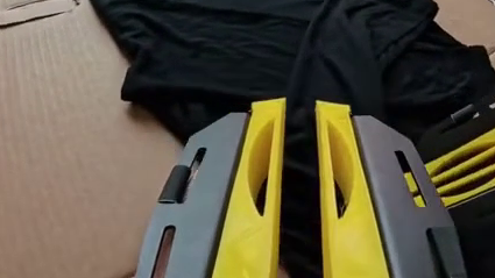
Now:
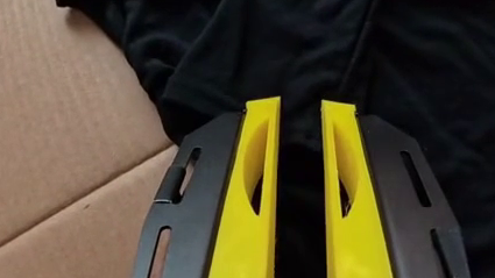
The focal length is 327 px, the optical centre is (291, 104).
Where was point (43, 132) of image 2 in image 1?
[110, 206]
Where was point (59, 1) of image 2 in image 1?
[124, 95]
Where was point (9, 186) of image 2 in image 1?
[71, 253]
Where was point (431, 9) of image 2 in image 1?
[413, 122]
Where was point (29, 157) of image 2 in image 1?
[95, 227]
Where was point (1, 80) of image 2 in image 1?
[60, 155]
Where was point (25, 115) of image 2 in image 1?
[89, 189]
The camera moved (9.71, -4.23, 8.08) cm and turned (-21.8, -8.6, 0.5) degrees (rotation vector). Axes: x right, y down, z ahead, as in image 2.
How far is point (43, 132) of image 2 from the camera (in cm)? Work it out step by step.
In image 1: (110, 206)
Lens distortion: too large to triangulate
Depth by eye ≈ 25.5 cm
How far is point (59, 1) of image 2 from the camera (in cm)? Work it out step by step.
In image 1: (124, 95)
Lens distortion: too large to triangulate
Depth by eye ≈ 28.5 cm
